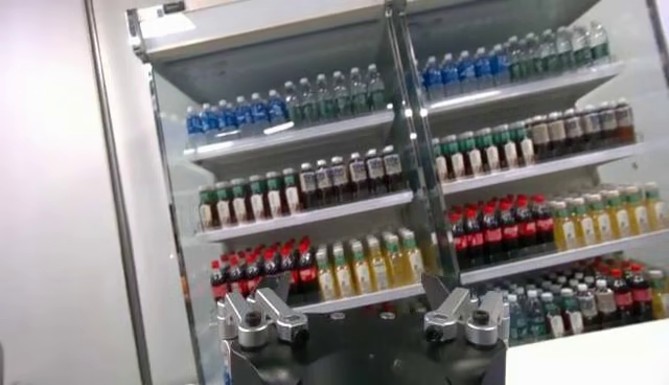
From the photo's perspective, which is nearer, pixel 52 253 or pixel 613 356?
pixel 613 356

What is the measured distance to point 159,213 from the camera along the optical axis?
200.1 cm

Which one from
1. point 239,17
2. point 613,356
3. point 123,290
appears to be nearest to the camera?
point 613,356

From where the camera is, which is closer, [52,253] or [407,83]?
[407,83]

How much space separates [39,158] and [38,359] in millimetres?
1158

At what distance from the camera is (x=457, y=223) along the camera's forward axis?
1.39 metres

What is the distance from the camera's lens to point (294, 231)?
166.9cm

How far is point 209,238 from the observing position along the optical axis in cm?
137.8

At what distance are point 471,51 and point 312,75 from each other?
2.514 ft

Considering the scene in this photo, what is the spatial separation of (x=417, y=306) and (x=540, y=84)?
107.6 centimetres

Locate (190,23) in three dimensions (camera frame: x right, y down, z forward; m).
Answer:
(-0.531, -0.643, 1.264)

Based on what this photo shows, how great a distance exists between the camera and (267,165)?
1686mm

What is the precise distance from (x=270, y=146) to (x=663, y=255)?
172.6cm

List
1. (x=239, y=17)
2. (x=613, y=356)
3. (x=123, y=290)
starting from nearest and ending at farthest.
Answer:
(x=613, y=356)
(x=239, y=17)
(x=123, y=290)

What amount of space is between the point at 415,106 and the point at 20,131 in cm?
226.5

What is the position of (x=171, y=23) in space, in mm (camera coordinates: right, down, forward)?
(-600, -642, 1261)

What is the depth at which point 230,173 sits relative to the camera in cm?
169.9

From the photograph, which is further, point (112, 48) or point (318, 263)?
point (112, 48)

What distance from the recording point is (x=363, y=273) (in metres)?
1.37

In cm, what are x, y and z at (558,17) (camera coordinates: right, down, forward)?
(101.1, -81.3, 153.9)

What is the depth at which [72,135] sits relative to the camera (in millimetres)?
2005

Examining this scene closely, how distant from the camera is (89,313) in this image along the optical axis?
1972 mm

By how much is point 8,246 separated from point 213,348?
1581 millimetres
